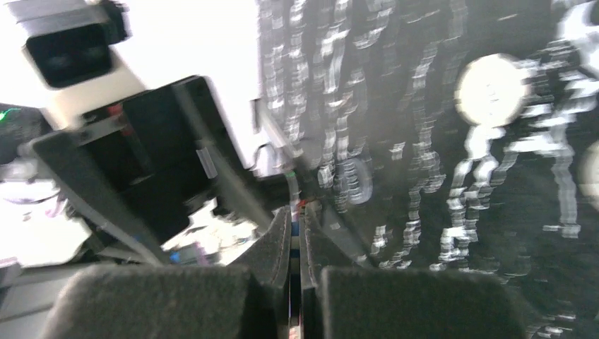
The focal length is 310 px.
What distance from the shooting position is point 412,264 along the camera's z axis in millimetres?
275

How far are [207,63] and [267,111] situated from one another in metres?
0.17

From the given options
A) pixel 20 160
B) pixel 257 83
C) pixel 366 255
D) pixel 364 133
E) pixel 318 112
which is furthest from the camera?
pixel 257 83

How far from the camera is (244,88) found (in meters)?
0.74

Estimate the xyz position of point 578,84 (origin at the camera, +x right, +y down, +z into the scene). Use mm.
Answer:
(123, -39, 134)

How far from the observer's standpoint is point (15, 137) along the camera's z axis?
8.04 inches

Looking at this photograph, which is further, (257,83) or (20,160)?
(257,83)

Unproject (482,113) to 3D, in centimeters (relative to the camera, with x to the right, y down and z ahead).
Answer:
(10.7, -3.5, 17.9)

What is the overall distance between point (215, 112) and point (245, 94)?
57.2 centimetres

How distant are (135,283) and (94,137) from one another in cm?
18.0

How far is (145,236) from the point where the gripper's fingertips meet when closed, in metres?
0.09

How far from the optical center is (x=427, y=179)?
0.774ft

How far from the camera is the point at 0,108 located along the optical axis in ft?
0.67

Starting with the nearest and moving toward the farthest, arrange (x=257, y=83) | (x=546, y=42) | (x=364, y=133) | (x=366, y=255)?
(x=546, y=42) → (x=364, y=133) → (x=366, y=255) → (x=257, y=83)

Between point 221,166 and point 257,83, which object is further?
point 257,83

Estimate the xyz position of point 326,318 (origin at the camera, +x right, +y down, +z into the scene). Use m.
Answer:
(0.003, 0.016, 0.032)

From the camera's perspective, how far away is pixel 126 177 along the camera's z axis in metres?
0.19

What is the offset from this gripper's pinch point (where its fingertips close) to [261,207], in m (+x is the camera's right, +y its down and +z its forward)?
(-0.023, 0.003, 0.046)

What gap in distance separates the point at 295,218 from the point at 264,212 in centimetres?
7.4

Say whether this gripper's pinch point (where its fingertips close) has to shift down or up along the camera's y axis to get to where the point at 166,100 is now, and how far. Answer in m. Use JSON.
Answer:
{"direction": "up", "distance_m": 0.066}

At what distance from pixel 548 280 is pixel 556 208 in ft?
0.13

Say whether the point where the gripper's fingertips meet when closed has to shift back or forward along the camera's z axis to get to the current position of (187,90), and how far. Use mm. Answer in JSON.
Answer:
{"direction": "forward", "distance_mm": 48}

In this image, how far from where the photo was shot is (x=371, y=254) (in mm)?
349

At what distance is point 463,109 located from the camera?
0.19 m

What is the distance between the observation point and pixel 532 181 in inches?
6.29

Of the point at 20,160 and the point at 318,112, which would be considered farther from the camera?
the point at 318,112

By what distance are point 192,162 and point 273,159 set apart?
0.49 meters
